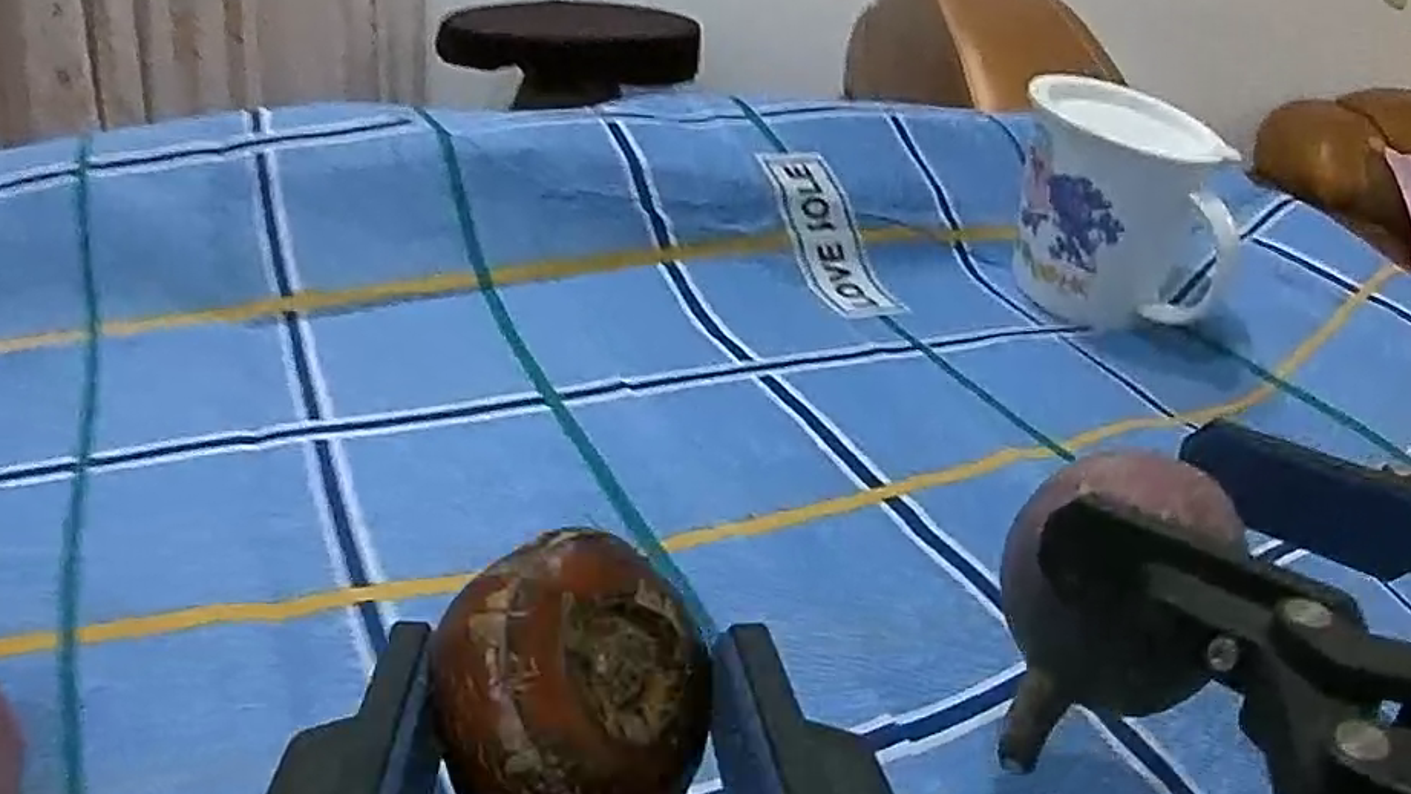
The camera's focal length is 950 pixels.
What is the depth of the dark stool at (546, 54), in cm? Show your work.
True span ≈ 58.6 cm
Edge pixels: (438, 54), (699, 54)
Span in the image = 699 - 438 = 261 px
Depth = focal length · true span / span in the image = 950 · 58.6 / 261 = 213.3 cm
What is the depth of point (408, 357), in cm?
33.0
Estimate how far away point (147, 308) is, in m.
0.340
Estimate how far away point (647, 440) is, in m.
0.293
